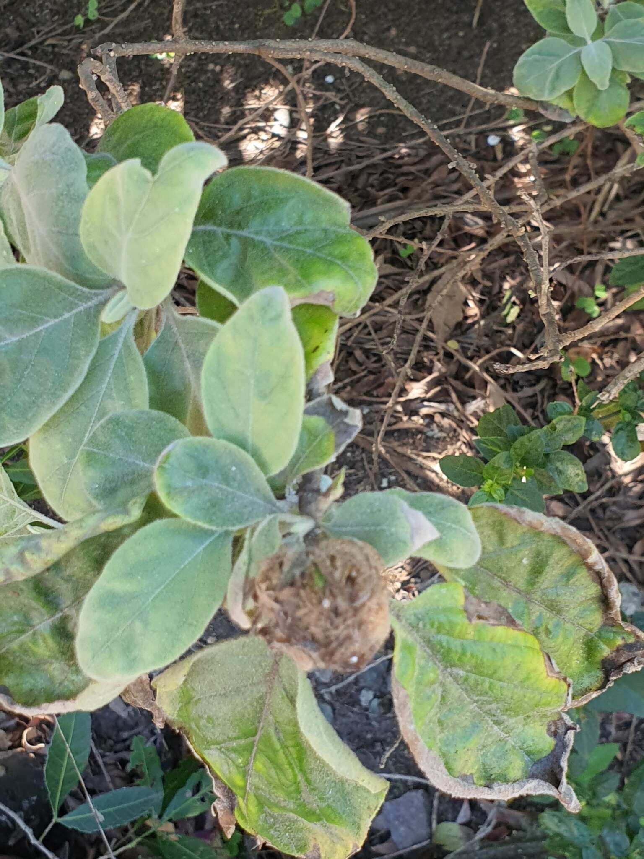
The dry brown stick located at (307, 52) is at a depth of 83.7 cm.
